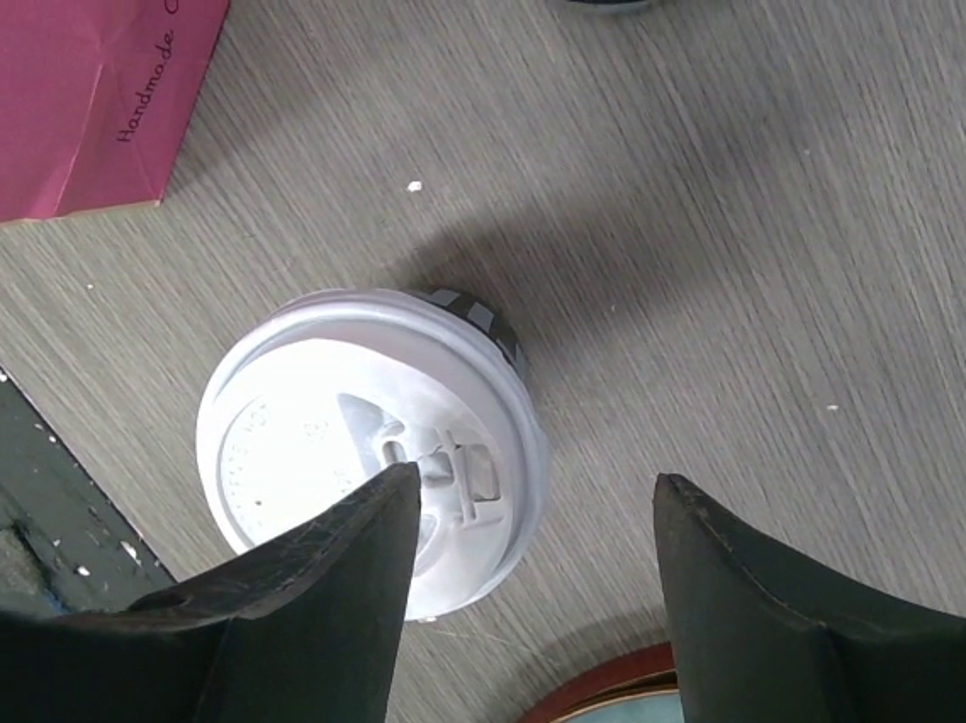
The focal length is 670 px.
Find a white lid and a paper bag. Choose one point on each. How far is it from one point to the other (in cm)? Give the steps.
White lid: at (352, 382), depth ≈ 14.9 cm
Paper bag: at (99, 75), depth ≈ 17.6 cm
Gap in the image plane ≈ 11.3 cm
Depth gap = 17.6 − 14.9 = 2.7 cm
Total distance = √(gap in the image plane² + depth gap²) = √(11.3² + 2.7²) = 11.6 cm
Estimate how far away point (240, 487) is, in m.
0.17
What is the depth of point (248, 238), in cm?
24.3
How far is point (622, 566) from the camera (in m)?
0.28
